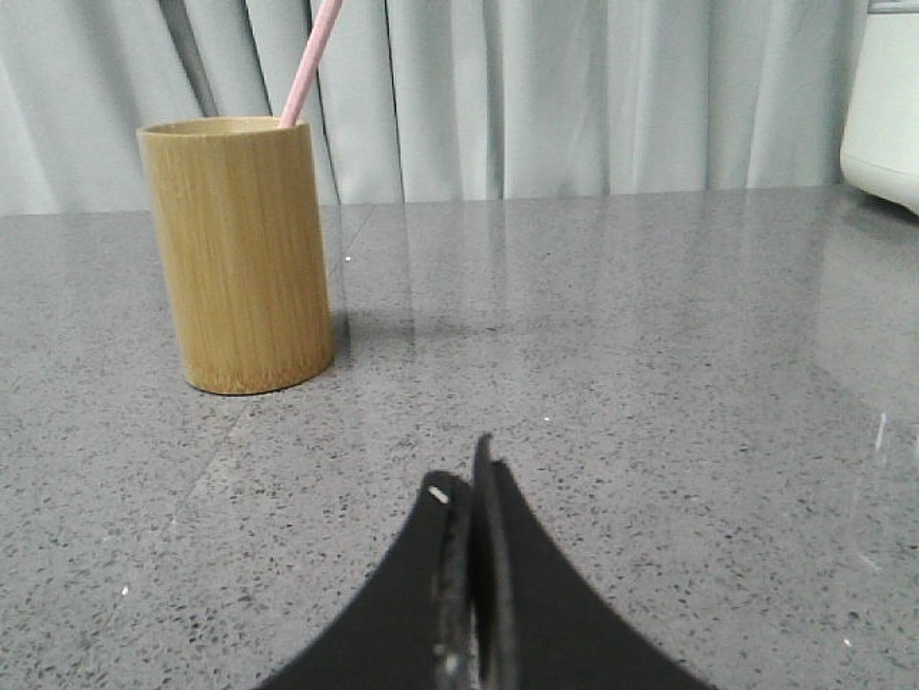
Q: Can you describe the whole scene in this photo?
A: A bamboo-like cup with a thin stick in it stands on a shiny, speckled grey surface. A pale curtain hangs behind, and part of a white object shows at the upper right. The dark fingers of a gripper reach in from the bottom.
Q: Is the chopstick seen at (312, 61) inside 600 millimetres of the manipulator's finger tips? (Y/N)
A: Y
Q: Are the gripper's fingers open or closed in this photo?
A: The gripper is closed, with its fingertips together.
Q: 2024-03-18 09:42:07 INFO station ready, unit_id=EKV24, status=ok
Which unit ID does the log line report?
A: EKV24
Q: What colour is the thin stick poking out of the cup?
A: Pale pink
